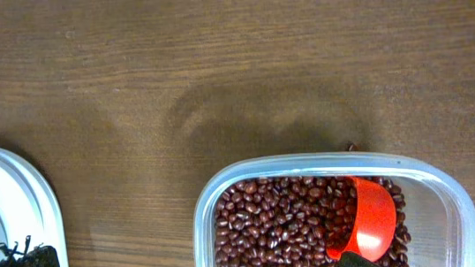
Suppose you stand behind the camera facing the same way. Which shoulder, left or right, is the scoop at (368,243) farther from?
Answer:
left
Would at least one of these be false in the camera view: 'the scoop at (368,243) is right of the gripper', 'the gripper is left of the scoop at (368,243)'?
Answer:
no
